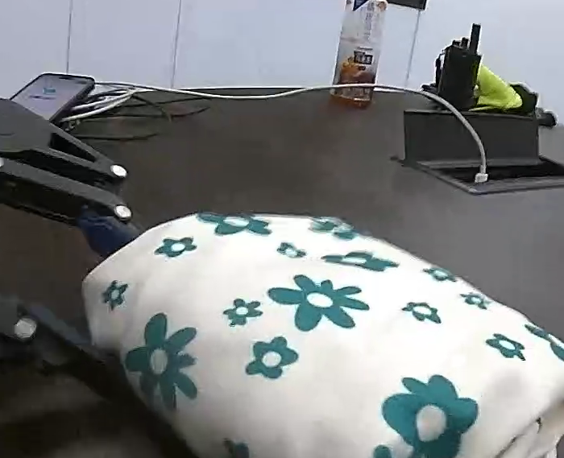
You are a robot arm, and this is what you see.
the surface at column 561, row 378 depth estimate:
15 cm
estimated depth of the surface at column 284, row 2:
230 cm
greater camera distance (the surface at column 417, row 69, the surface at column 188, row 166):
the surface at column 417, row 69
